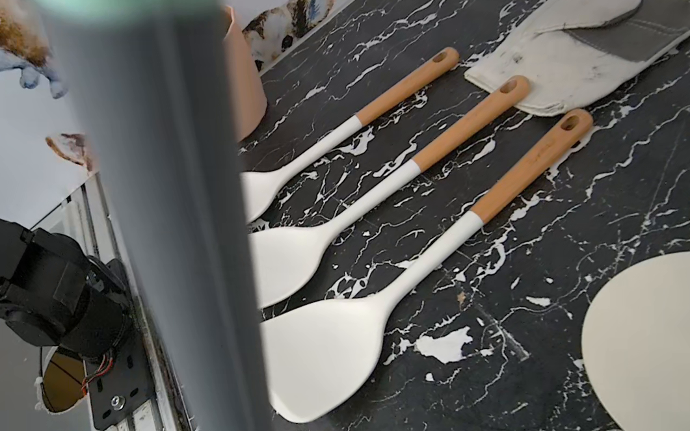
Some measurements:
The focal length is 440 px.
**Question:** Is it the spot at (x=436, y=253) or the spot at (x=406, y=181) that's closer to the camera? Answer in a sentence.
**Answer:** Looking at the spot at (x=436, y=253) and the spot at (x=406, y=181), what sits nearer the lens is the spot at (x=436, y=253).

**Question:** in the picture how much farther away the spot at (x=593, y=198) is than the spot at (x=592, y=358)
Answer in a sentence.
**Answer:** In this image, the spot at (x=593, y=198) is behind the spot at (x=592, y=358) by roughly 67mm.

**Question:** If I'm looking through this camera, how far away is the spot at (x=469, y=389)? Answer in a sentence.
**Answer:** The camera sees the spot at (x=469, y=389) at a depth of 321mm.

